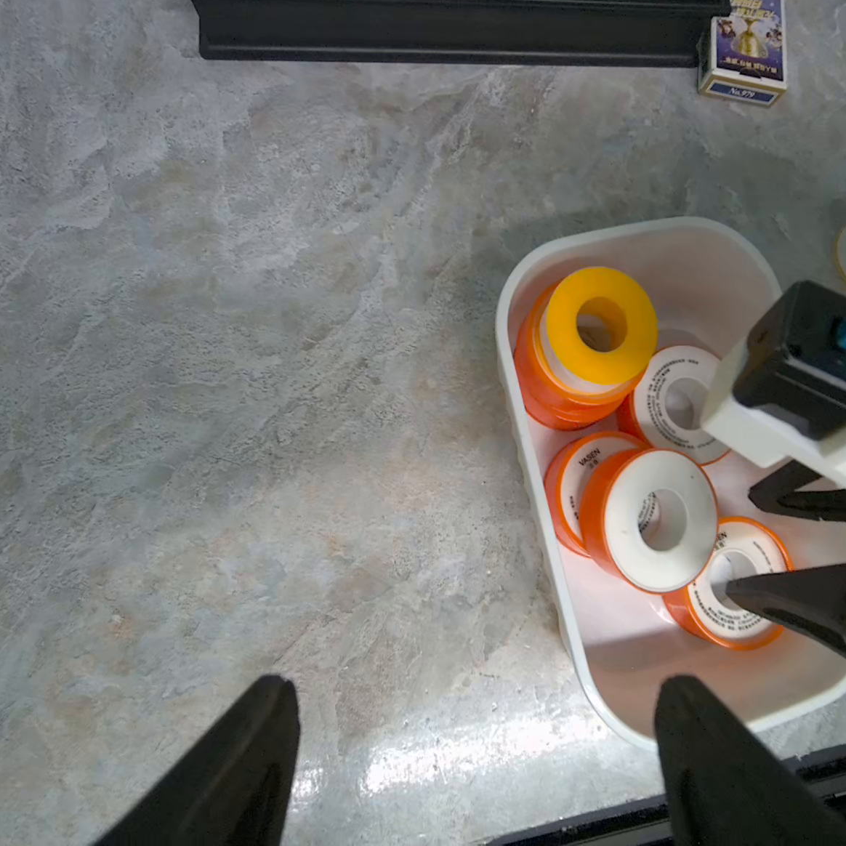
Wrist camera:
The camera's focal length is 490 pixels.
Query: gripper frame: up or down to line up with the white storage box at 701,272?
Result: Up
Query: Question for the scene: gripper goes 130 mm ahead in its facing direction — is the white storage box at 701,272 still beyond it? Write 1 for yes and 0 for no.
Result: 1
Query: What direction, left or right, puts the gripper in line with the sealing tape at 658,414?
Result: Right
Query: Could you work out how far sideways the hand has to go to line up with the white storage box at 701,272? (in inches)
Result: 5.5 in right
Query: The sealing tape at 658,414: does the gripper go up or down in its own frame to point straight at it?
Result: Down
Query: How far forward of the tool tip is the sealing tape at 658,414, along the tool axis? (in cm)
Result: Approx. 19.3 cm
